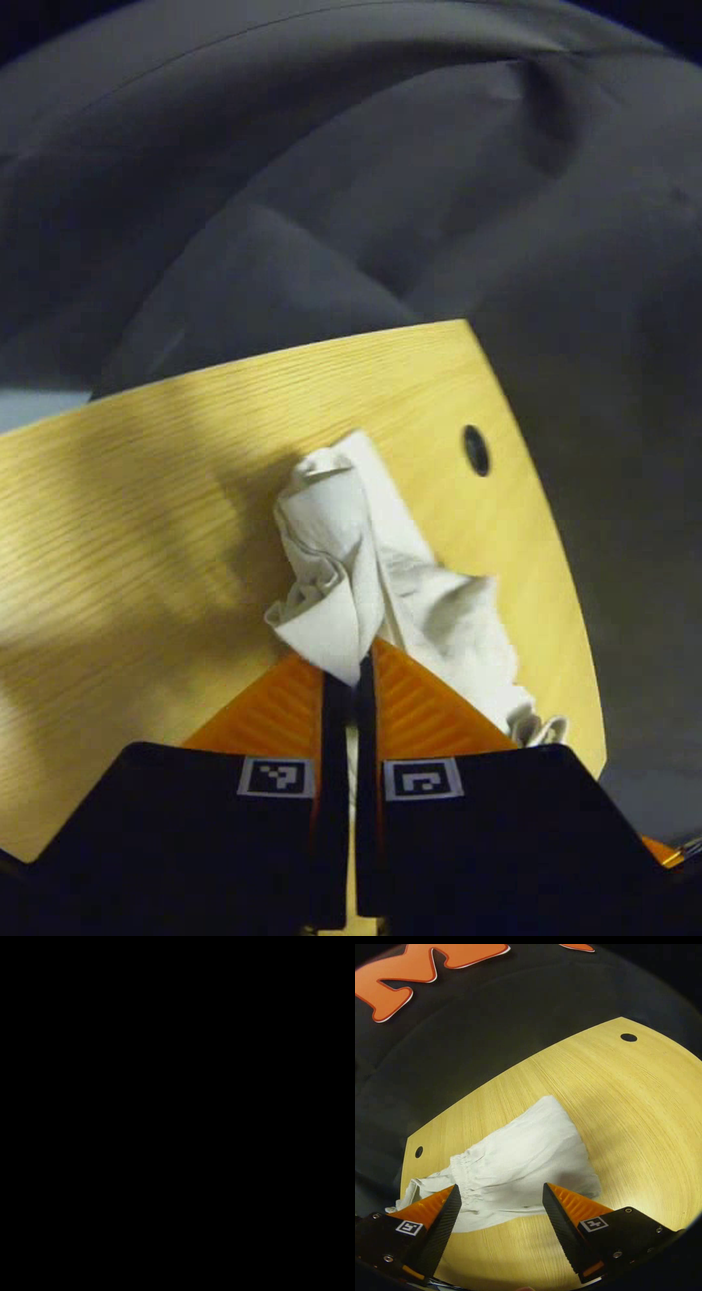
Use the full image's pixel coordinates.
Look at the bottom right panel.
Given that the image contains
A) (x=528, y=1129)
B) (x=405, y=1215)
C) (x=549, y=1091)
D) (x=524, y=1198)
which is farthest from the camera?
(x=549, y=1091)

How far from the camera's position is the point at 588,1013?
392 mm

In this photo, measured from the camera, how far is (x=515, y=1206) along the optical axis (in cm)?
23.0

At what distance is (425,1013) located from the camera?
22.8 cm

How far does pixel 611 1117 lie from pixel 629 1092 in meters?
0.08

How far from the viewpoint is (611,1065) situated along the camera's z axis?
0.34 m

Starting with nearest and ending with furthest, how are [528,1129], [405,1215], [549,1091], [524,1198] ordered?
[405,1215]
[524,1198]
[528,1129]
[549,1091]

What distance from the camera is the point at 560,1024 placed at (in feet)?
1.34

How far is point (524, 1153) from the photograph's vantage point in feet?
0.93

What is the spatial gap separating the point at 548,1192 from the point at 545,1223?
0.17m

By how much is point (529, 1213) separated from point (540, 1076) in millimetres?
375

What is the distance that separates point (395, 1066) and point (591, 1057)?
0.54m

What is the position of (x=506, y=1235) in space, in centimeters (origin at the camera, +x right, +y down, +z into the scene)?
(-2.8, 26.8, 23.4)

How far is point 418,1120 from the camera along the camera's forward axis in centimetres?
50.8

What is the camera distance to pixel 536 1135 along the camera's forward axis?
0.29 metres

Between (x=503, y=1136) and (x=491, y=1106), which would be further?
(x=491, y=1106)

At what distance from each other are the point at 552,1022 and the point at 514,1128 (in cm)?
36.7

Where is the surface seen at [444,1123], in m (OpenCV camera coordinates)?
(-0.307, 0.026, 0.524)

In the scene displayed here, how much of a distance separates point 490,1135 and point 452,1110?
0.28 metres

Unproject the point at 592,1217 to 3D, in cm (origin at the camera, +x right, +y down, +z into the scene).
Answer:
(4.7, 7.4, 8.1)

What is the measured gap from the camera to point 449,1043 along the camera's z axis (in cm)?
33.2

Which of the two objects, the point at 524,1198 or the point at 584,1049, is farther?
the point at 584,1049

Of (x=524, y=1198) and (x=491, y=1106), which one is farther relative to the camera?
(x=491, y=1106)
